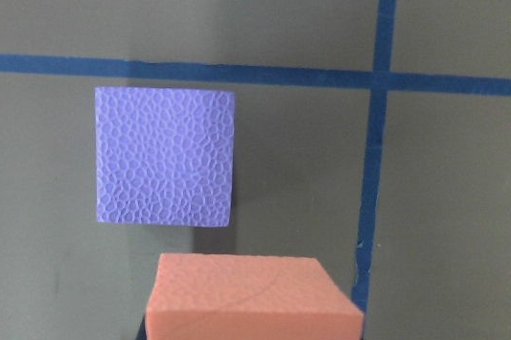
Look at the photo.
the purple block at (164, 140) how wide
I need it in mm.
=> Looks like 57 mm.
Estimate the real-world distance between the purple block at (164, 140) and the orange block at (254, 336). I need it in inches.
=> It comes to 4.0 in.
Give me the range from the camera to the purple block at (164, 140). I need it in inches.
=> Maybe 7.4 in.
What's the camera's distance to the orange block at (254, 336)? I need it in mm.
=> Close to 119 mm.
